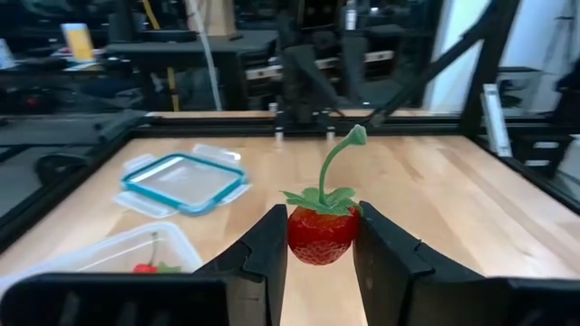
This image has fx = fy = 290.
how much further is pixel column 50, row 106 than pixel column 439, row 194 from the cam
A: 5282 millimeters
B: 1373 millimeters
C: 700 millimeters
D: 2692 millimeters
D
Depth reading at pixel column 176, row 243?
A: 466 millimeters
B: 284 millimeters
C: 173 millimeters
B
Estimate how far from the lens pixel column 478, row 155 is.
A: 561 millimeters
B: 1115 millimeters
C: 2219 millimeters
A
What's the as-the-crow-flies distance from pixel column 50, row 106 to pixel column 176, row 243?
A: 3859 millimeters
B: 2626 millimeters
A
